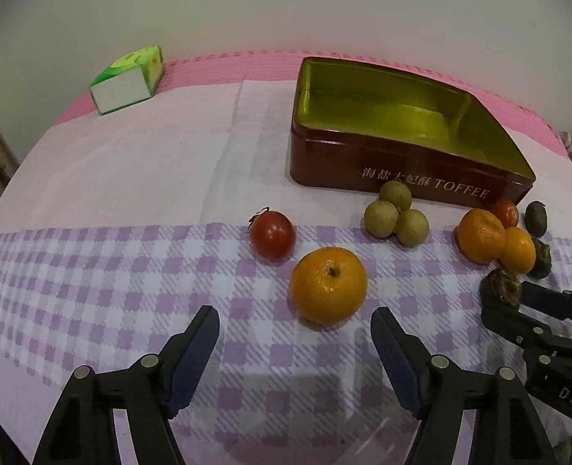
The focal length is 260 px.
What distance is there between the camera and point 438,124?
0.266m

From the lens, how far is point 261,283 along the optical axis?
0.151m

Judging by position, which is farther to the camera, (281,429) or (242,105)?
(242,105)

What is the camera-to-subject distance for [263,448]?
0.097 m

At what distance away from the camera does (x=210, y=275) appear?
15.3 cm

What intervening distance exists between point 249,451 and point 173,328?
3.30 inches

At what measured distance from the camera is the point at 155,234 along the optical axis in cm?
17.0

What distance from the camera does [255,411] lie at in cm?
10.9

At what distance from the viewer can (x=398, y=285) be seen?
0.150 m

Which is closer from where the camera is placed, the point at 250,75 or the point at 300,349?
the point at 300,349

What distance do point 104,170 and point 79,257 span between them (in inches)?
4.12

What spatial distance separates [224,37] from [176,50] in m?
0.104

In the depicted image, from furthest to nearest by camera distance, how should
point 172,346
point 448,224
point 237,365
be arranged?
point 448,224, point 237,365, point 172,346

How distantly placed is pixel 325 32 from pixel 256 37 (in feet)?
0.420

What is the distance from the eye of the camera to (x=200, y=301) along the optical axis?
0.472 feet

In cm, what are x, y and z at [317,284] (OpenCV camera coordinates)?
(1.5, 2.5, 12.0)

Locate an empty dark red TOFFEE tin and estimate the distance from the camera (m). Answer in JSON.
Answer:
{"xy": [409, 177], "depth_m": 0.174}

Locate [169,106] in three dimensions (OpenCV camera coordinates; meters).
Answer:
(-0.154, -0.167, 0.282)

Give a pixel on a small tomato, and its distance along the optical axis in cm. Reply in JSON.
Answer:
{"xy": [272, 234], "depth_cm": 14.5}
